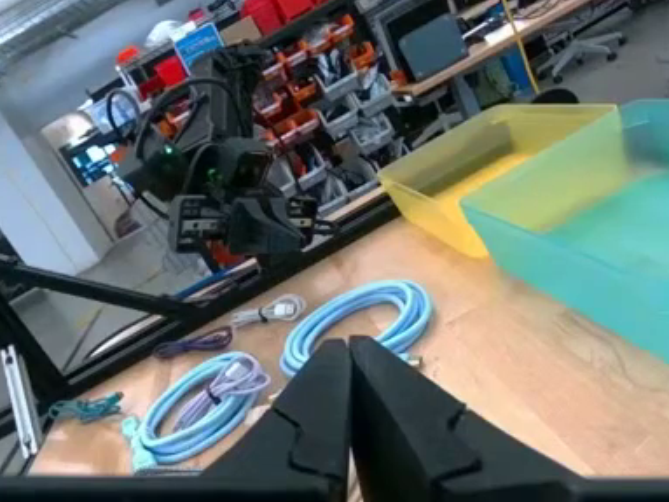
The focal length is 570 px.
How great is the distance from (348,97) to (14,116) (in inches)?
153.17

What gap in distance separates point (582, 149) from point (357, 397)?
0.50 m

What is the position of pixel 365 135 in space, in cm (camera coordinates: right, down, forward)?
(12.7, -48.2, 240.8)

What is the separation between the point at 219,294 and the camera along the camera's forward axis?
2.512 ft

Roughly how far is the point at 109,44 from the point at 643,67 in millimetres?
4188

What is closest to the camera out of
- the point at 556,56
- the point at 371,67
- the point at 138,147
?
the point at 138,147

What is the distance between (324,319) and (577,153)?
279 mm

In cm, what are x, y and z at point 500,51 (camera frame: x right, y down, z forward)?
(66.8, -80.7, 237.4)

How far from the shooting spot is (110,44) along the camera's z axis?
4.95 meters

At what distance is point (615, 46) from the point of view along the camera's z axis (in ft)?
14.52

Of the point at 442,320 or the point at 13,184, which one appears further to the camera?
the point at 13,184

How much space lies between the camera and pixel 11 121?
4.90m

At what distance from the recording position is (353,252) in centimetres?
73.3

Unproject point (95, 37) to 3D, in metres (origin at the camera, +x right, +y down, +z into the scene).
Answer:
(-2.127, -1.894, 4.907)

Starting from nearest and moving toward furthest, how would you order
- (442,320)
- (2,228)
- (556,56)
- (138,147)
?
(442,320) → (138,147) → (556,56) → (2,228)

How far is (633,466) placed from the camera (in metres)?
0.28

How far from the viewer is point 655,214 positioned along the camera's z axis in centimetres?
47.0

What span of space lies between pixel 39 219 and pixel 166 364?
5.18 meters

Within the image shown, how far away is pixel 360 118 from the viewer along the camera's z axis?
2374mm

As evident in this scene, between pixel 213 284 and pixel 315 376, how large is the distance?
2.478ft

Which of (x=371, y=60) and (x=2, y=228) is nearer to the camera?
(x=371, y=60)

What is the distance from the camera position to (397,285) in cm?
54.7

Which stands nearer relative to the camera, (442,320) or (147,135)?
(442,320)
